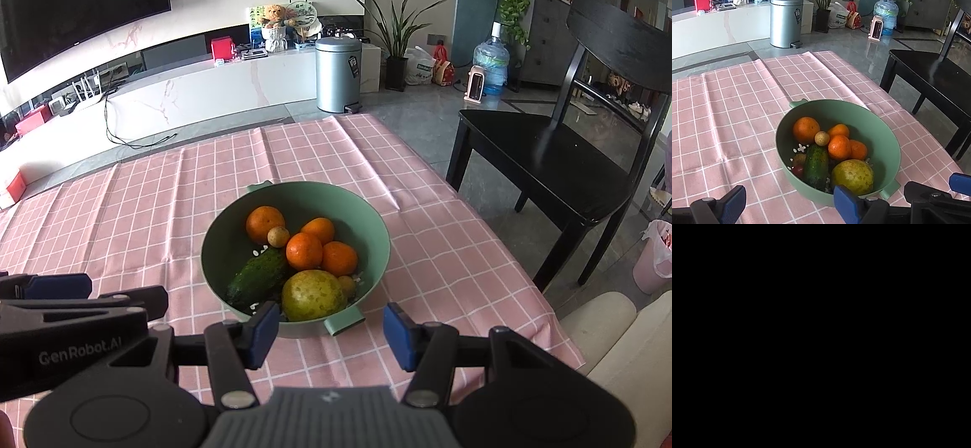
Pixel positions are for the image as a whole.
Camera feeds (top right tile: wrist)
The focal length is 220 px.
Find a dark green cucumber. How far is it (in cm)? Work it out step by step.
Pixel: (816, 165)
Edge pixels: (804, 164), (828, 169)
Size in pixels = √((828 - 804)² + (169 - 164)²) = 25 px
Real size ≈ 3.6 cm
Distance from the camera = focal length × real size / size in pixels = 220 × 3.6 / 25 = 31.7 cm
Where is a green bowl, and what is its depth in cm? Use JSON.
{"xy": [885, 146], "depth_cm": 35.7}
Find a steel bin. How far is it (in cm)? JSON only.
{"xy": [786, 20], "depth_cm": 147.8}
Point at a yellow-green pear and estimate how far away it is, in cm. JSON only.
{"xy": [851, 176], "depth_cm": 30.9}
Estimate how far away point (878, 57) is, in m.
1.71
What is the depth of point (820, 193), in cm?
26.4
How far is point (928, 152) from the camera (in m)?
0.42
